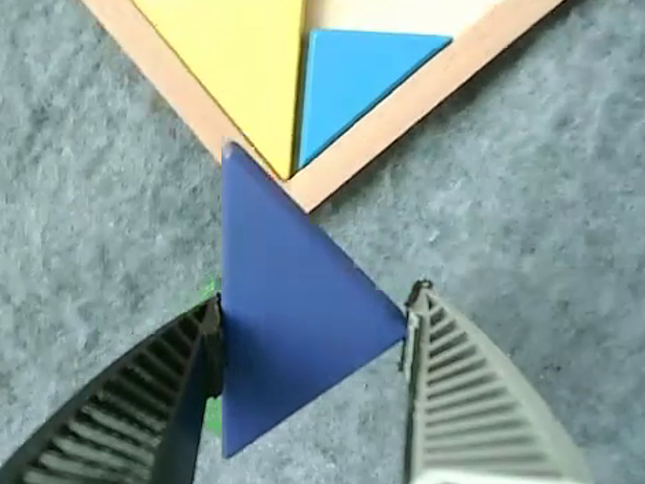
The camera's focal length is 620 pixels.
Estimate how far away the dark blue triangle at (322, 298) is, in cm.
11.9
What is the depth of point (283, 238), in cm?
11.6
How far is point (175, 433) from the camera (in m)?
0.095
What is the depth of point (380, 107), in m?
0.155
